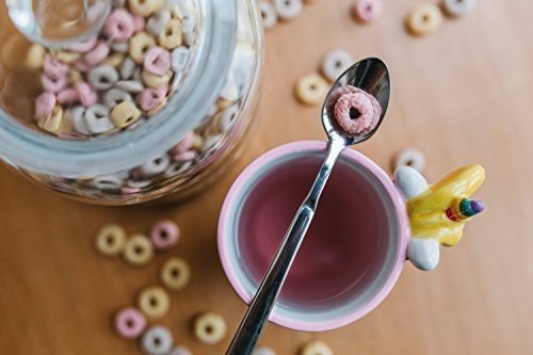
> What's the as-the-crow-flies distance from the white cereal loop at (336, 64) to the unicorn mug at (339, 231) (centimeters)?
about 7.6 cm
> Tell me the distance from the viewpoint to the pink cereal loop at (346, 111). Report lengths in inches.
about 18.2 in
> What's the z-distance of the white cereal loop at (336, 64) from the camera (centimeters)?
about 50.7 cm
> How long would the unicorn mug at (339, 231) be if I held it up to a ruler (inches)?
about 4.4 in
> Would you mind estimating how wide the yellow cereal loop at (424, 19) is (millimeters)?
about 17 mm
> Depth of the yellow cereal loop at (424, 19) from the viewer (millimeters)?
about 510 mm
